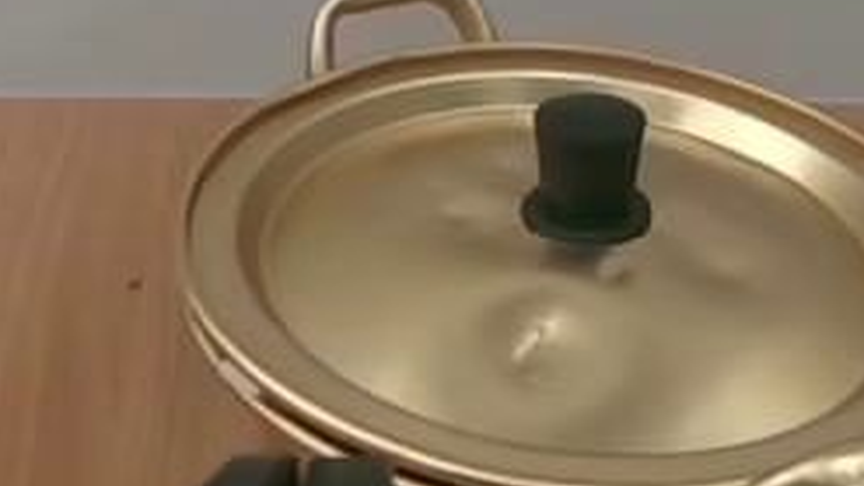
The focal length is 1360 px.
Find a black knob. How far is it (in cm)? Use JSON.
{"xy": [585, 201], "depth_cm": 28.1}
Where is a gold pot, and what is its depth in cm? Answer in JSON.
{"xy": [648, 330], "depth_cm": 26.2}
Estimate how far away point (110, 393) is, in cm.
35.2
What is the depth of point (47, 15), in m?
0.475
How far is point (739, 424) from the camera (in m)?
0.246
